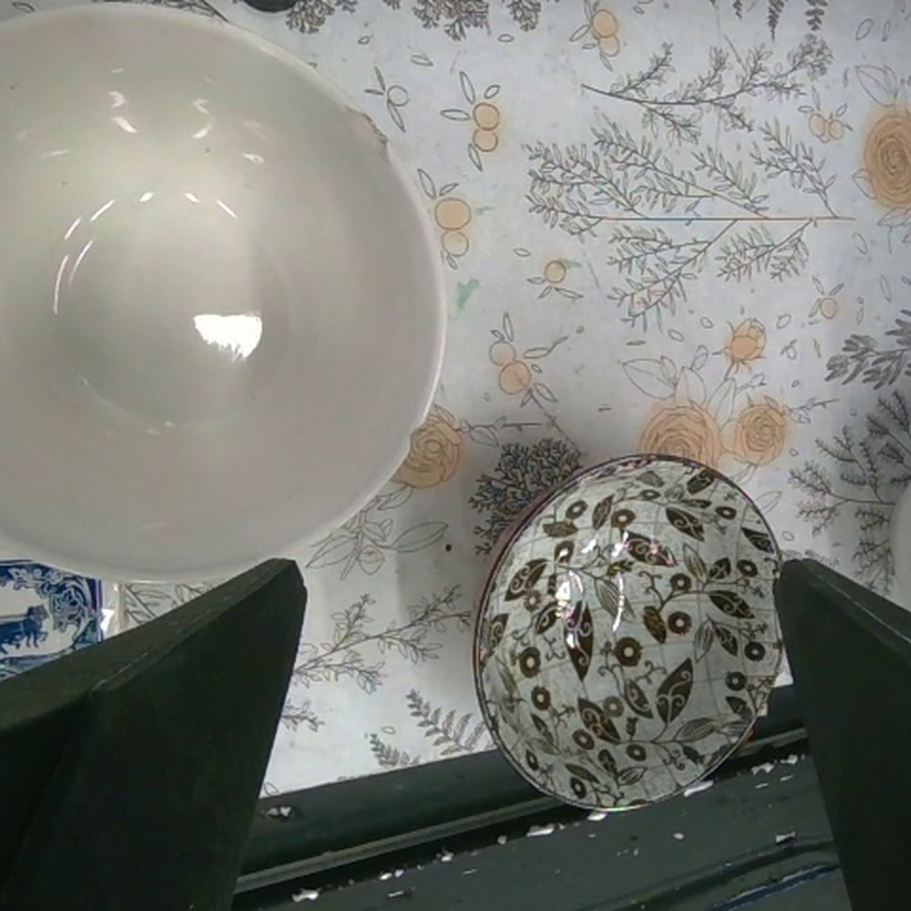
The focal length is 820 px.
1. How far does the patterned bowl located at x=627, y=640 sit to either side of the jaws in inches?
Estimate: 1.2 inches to the right.
2. How far away along the pointing direction is the white bowl located at x=130, y=257 from the gripper fingertips in inches?
About 3.7 inches, forward only.
3. After going 1 inch forward, am I still short of the patterned bowl located at x=627, y=640?
yes
